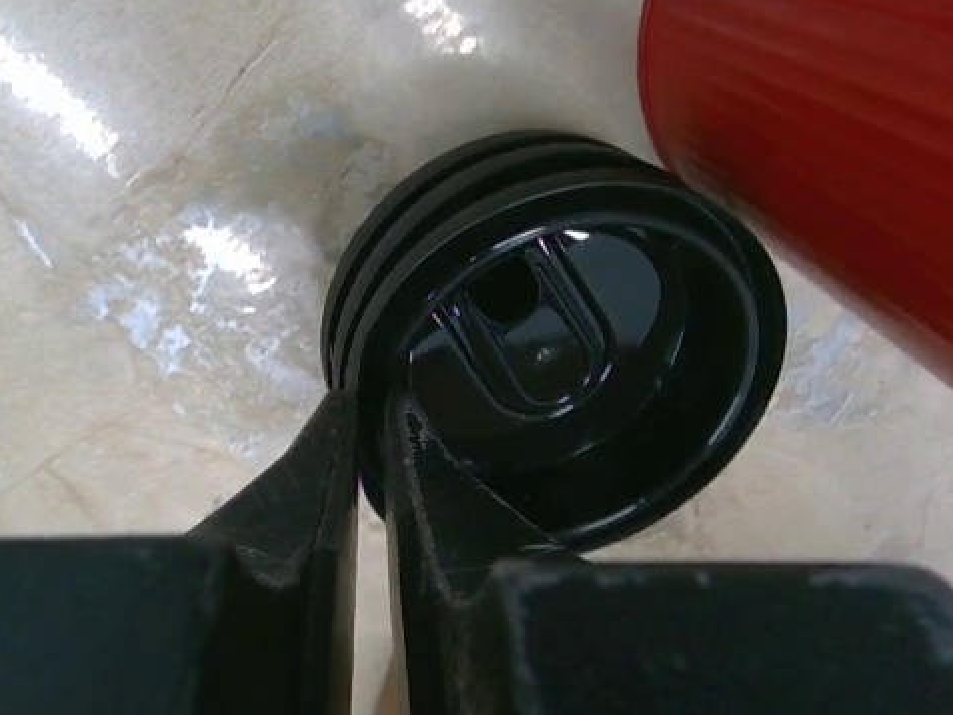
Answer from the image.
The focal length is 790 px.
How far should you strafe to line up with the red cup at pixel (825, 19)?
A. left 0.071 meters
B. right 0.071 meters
B. right 0.071 meters
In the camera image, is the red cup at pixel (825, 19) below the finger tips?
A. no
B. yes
A. no
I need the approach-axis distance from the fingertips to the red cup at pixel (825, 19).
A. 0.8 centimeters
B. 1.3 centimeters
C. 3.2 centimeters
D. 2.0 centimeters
C. 3.2 centimeters
